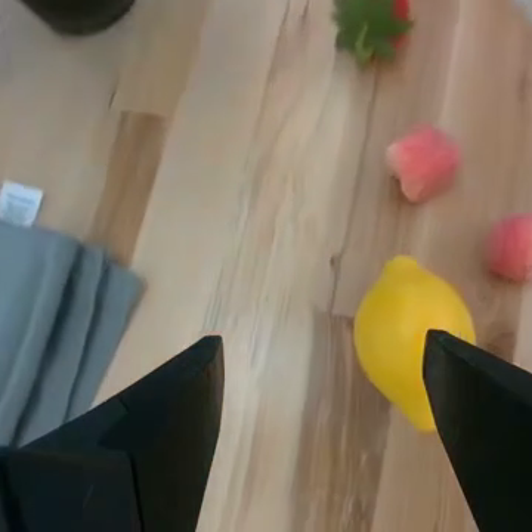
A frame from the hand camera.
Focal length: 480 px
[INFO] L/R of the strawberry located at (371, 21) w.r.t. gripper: right
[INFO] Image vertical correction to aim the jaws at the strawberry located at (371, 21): up
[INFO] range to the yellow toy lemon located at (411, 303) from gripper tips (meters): 0.07
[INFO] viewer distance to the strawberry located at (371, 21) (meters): 0.22
